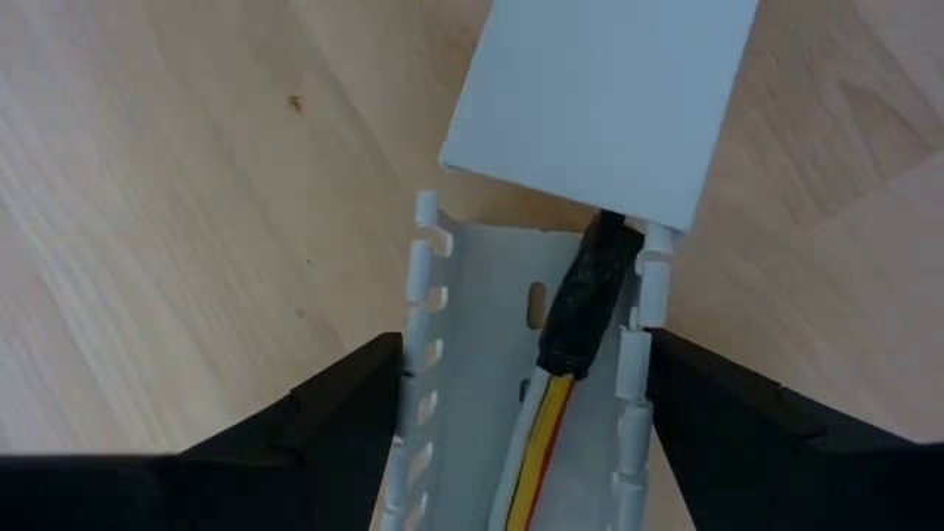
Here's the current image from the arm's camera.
To point the jaws dead-on at the dark plug at pixel (581, 295), how much should they move horizontally and vertically in the tool frame? Measure in mm. 14 mm to the right; 13 mm up
How far off is the white slotted channel at pixel (487, 339) from the hand's fingertips? Measure in mm. ~22 mm
